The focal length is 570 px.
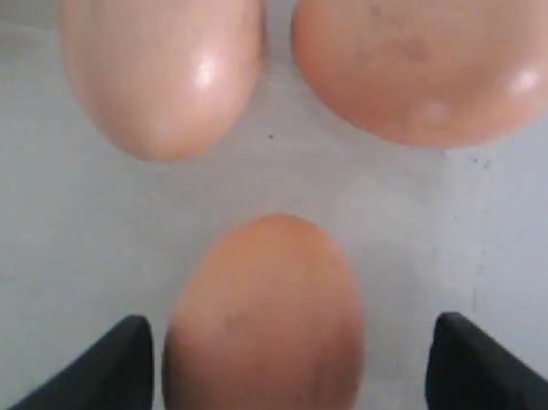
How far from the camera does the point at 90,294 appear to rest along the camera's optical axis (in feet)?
0.499

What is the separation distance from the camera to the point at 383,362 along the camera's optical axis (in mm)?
149

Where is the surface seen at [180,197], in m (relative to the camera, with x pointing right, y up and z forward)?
(-0.024, 0.002, 0.150)

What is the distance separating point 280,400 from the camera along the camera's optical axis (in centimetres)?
10.5

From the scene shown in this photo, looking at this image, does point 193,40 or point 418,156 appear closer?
point 193,40

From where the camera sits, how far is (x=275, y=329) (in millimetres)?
106

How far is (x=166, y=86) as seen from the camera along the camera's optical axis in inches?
4.23

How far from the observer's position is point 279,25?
148 mm

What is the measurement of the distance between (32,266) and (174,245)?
0.122 feet

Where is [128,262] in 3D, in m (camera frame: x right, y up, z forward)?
(-0.038, -0.015, 0.151)

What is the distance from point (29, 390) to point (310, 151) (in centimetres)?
9.7

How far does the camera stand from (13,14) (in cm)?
15.0

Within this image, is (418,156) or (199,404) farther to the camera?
(418,156)

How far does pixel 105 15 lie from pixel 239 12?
25mm

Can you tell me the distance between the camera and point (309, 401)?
10.6cm

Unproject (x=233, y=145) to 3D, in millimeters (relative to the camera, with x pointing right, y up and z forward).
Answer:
(-10, 15, 149)

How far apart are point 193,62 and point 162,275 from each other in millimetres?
65

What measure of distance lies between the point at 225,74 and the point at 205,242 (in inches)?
2.10

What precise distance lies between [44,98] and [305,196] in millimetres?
72

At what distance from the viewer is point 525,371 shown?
0.092m

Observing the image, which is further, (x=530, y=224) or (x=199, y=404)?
(x=530, y=224)
